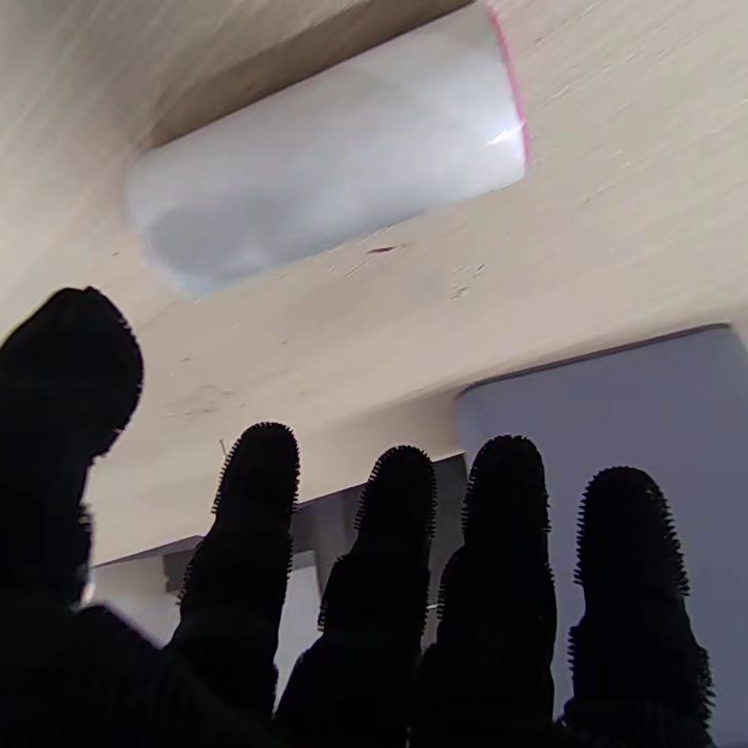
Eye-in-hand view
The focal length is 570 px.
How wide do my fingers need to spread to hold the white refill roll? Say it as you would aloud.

forty-one millimetres

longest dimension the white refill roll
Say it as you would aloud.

one hundred four millimetres

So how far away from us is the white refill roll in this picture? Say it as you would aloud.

one hundred forty millimetres

